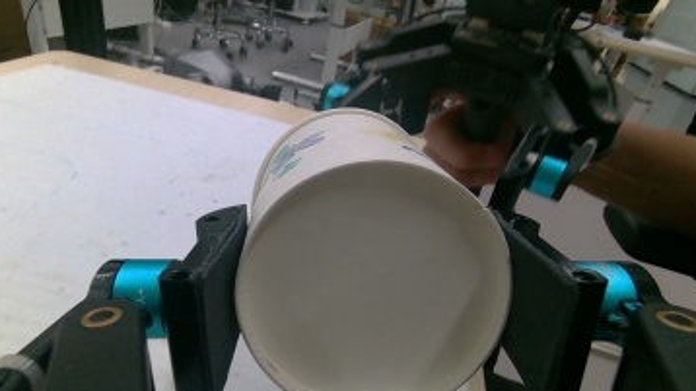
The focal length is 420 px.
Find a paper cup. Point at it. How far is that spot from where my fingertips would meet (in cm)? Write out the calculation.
Where the fingertips would meet: pixel (360, 260), depth: about 11.4 cm
Paper cup: pixel (374, 277), depth: about 8.1 cm
Forward = object depth - fingertip depth = 8.1 - 11.4 = -3.3 cm
Right of the fingertips: about 0.0 cm
Down from the fingertips: about 0.1 cm
Distance = sqrt(forward^2 + right^2 + down^2) = sqrt((-3.3)^2 + 0.0^2 + 0.1^2) = 3.3 cm
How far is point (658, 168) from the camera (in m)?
0.285
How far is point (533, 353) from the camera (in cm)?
7.8
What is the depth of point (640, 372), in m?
0.062
